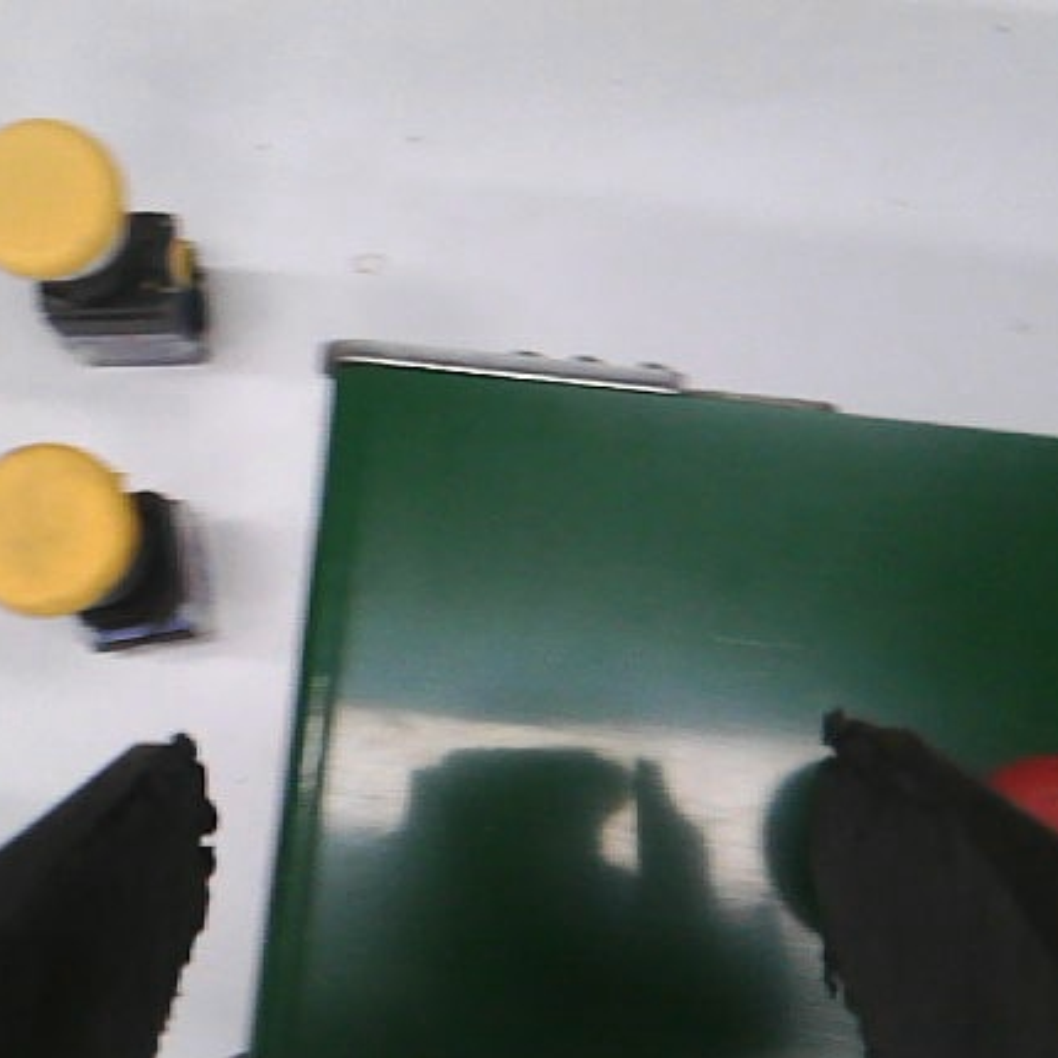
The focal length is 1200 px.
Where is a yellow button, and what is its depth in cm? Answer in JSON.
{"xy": [43, 202], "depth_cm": 26.9}
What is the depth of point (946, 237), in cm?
33.8
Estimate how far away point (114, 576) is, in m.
0.255
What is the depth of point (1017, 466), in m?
0.255
